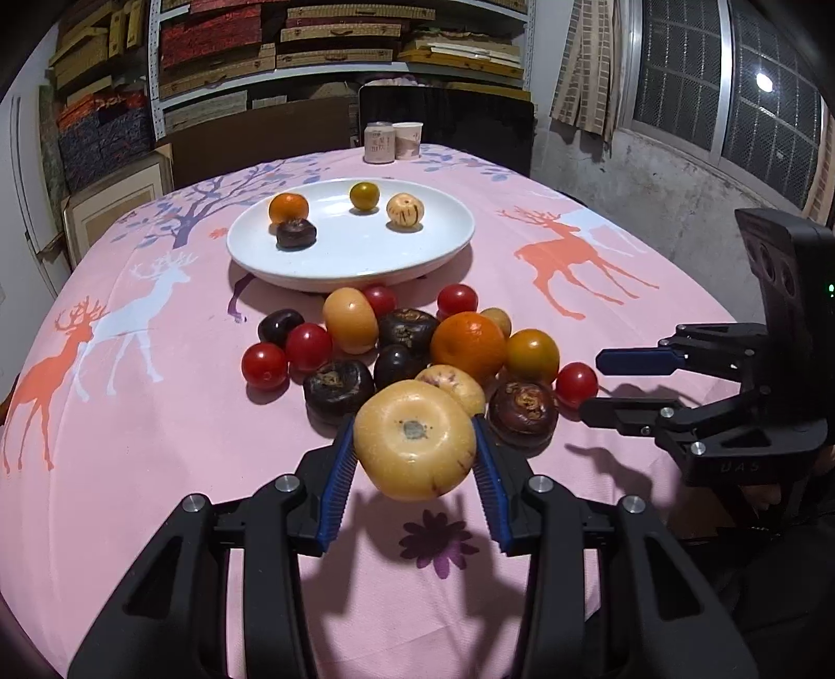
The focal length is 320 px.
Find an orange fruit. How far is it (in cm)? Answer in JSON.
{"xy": [288, 208], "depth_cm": 31.1}
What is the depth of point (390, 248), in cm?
31.4
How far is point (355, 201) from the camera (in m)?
0.362
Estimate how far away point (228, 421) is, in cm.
16.9
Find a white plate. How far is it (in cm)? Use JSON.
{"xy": [334, 261], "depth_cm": 29.0}
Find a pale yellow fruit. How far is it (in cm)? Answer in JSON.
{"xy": [415, 447], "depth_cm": 9.6}
